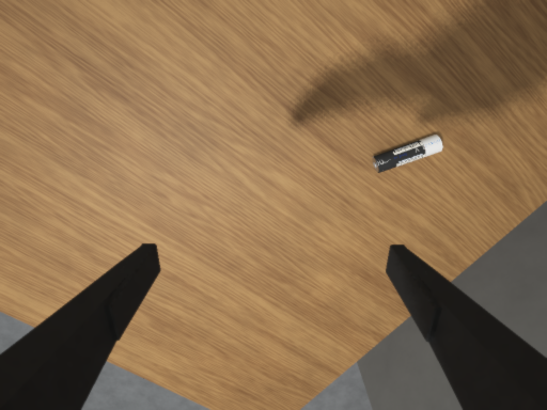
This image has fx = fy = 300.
> what depth is the battery @ 407,153 at
Answer in centimeters.
That's 29.8 cm.
> Estimate, in the real 3D scene, the distance from the spot at 73,123 to the battery @ 407,153. Answer in centimeters.
Best guess: 33.4 cm.
> Can you estimate how far the spot at 90,227 is from the spot at 177,188? Answer in centimeters.
It's about 11.4 cm.
